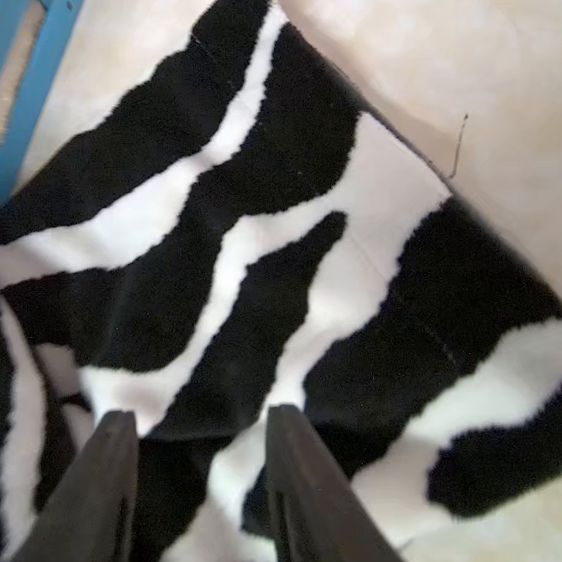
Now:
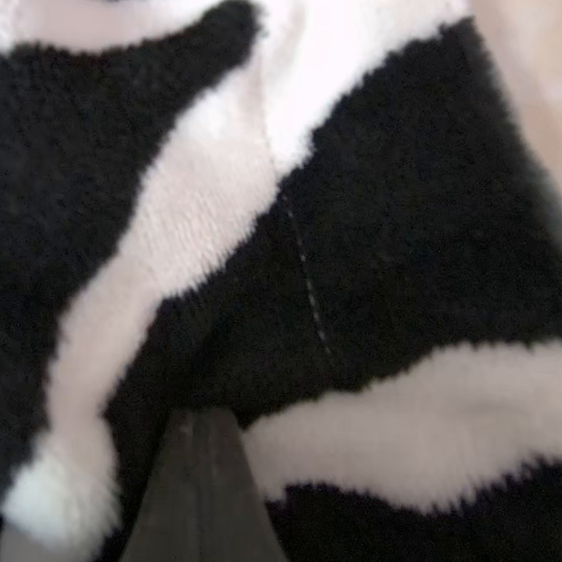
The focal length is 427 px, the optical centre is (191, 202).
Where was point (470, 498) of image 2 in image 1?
moved
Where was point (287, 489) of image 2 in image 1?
moved
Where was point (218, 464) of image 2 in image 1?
on the gripper
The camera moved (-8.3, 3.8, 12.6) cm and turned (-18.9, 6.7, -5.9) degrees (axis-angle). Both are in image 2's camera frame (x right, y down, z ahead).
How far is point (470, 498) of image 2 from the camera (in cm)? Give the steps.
Match in image 1: it moved, so can't triangulate
Estimated depth ≈ 7.8 cm
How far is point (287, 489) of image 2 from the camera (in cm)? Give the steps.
Match in image 1: it moved, so can't triangulate
Estimated depth ≈ 8.1 cm
